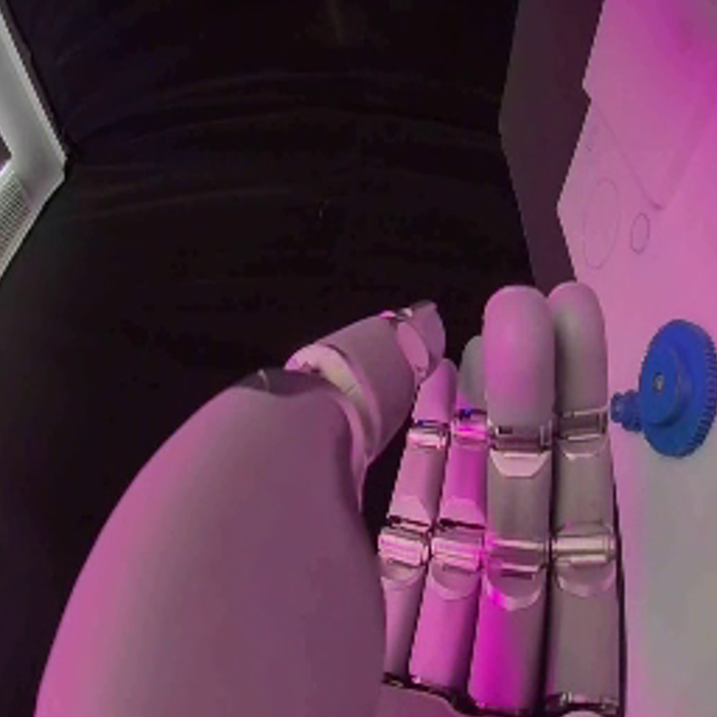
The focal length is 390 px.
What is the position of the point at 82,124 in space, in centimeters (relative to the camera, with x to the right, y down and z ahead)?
(-118.0, -90.3, 133.5)

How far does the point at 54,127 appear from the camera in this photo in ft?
4.34

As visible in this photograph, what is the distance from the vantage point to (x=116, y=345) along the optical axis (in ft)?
2.87

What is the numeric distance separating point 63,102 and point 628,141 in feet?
6.64

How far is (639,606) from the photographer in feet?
0.57

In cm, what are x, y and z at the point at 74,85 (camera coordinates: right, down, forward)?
(-119.1, -103.6, 126.0)

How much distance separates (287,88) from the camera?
3.946 feet

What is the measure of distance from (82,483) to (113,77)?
1.33m

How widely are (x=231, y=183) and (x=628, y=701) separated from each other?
4.077 ft

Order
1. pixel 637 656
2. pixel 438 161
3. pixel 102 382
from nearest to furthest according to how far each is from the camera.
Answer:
1. pixel 637 656
2. pixel 102 382
3. pixel 438 161

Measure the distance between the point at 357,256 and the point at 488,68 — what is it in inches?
26.42

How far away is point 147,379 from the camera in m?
0.82

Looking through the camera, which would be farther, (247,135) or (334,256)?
(247,135)

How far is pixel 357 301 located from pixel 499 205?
457mm

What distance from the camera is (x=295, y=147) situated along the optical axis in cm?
113.7

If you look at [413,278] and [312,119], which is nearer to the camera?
[413,278]

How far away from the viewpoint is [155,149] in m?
1.25

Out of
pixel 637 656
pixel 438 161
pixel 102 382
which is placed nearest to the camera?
pixel 637 656

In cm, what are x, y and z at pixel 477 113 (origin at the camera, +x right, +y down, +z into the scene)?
(37.9, -64.0, 112.5)

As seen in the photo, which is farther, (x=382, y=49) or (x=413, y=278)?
(x=382, y=49)

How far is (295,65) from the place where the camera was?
3.856ft

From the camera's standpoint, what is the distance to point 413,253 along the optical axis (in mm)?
908

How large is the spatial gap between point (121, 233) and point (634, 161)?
1.29m
